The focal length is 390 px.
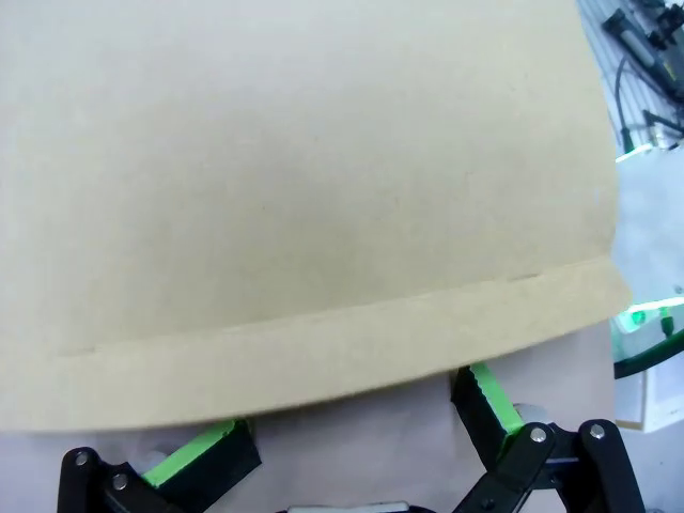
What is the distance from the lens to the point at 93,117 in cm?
8.9

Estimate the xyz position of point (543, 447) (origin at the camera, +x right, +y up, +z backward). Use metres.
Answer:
(0.050, -0.046, -0.080)

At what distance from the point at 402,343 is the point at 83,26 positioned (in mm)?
141

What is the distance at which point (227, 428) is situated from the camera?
0.105m

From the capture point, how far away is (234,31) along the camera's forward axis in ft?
0.305

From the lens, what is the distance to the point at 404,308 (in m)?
0.126

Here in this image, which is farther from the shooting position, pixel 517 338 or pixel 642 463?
pixel 642 463

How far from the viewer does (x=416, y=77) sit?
0.352ft

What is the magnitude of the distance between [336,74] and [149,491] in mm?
121

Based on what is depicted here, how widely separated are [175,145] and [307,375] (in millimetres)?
76

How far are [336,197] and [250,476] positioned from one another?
4.13 inches

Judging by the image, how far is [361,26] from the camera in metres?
0.100

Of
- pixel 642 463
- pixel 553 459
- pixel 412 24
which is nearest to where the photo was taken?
pixel 553 459

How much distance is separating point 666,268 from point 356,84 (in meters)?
0.308

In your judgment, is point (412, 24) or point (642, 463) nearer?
point (412, 24)

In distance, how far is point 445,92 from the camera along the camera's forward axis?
0.361 ft

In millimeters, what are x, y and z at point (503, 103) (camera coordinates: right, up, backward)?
(54, 53, -115)

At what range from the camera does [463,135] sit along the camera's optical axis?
0.115 meters

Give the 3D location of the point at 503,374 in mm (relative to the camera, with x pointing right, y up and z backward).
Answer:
(70, -49, -153)

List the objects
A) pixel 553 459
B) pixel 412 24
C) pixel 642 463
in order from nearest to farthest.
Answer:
pixel 553 459, pixel 412 24, pixel 642 463

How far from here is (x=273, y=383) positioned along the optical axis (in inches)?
4.28

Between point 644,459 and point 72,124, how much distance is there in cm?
115.0

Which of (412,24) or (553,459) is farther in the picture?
(412,24)
